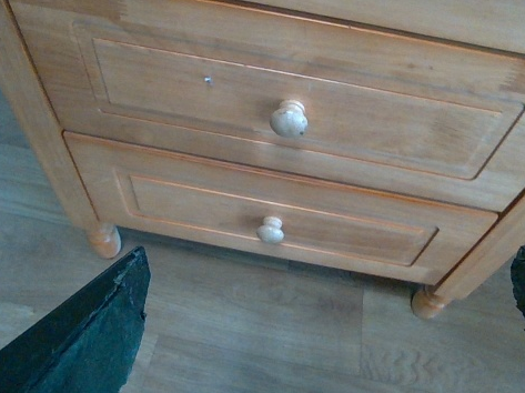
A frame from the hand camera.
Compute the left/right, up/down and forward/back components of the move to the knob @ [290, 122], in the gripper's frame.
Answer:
Left 0.7 centimeters, down 5.5 centimeters, forward 18.6 centimeters.
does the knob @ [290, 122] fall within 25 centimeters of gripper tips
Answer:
Yes.
